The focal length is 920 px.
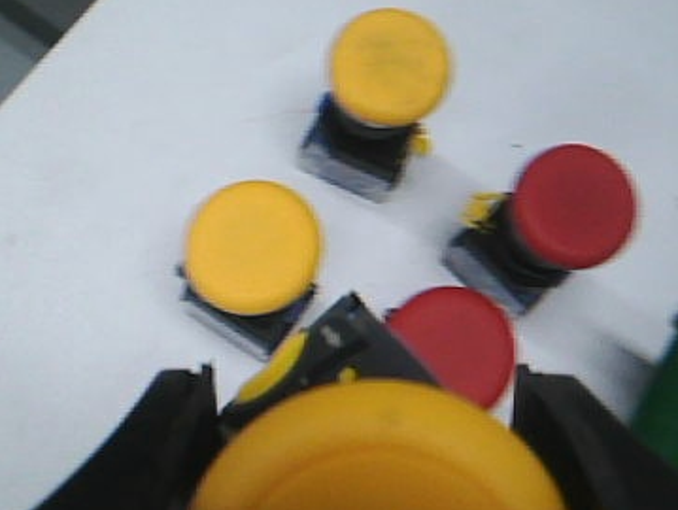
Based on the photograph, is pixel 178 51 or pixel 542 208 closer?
pixel 542 208

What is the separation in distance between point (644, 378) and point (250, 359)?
0.462 feet

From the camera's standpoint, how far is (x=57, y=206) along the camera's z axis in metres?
0.328

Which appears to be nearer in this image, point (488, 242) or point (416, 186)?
point (488, 242)

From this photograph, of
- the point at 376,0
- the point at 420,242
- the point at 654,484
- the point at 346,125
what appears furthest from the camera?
the point at 376,0

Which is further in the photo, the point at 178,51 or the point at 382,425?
the point at 178,51

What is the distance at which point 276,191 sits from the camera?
0.259 m

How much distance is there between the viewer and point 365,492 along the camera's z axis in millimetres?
92

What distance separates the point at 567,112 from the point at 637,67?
0.122ft

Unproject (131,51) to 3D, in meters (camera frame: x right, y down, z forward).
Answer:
(-0.078, -0.076, 0.346)

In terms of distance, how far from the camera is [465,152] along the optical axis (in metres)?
0.350

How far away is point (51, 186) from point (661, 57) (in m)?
0.241

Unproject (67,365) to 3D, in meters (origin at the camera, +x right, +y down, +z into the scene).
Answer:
(-0.091, 0.037, 0.314)

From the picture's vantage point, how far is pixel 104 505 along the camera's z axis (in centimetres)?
8.7

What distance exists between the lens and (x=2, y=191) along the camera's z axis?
327 mm

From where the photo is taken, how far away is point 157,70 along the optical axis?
345mm

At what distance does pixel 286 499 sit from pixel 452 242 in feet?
0.767

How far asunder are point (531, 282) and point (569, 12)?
132 millimetres

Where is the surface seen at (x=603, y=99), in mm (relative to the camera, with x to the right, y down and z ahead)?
(104, -62, 362)

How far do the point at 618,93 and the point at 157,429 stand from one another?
0.301m

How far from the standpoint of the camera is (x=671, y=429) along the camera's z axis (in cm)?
25.7

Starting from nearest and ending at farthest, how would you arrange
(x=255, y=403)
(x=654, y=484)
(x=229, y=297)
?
1. (x=654, y=484)
2. (x=255, y=403)
3. (x=229, y=297)

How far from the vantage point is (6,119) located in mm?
334
